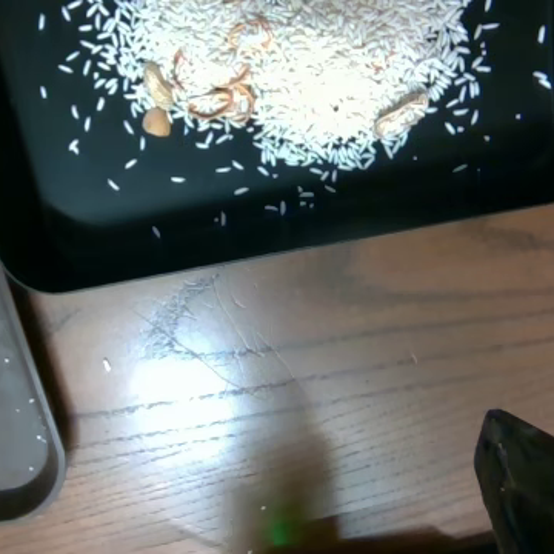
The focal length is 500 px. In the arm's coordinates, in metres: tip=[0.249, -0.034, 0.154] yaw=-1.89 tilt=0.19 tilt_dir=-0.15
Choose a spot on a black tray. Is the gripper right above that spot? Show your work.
Black tray: at (76, 239)
Going straight down, the gripper lands at: (232, 265)
Offset right in the picture ≈ -0.080 m
Offset up in the picture ≈ 0.013 m
Picture right, in the arm's axes = (cos(yaw), sin(yaw)) = (cos(-1.89), sin(-1.89)) = (-0.314, -0.949)
Picture up, in the arm's axes = (-sin(yaw), cos(yaw)) = (0.949, -0.314)
Move = offset right × picture right + offset up × picture up = -0.080 × (-0.314, -0.949) + 0.013 × (0.949, -0.314) = (0.037, 0.072) m
Goal = tip + move = (0.249, -0.034) + (0.037, 0.072) = (0.286, 0.038) m
Length of the move = √(0.037² + 0.072²) = 0.081 m
Lined up (within 0.02 m)? 0.081 ≥ 0.02, so no
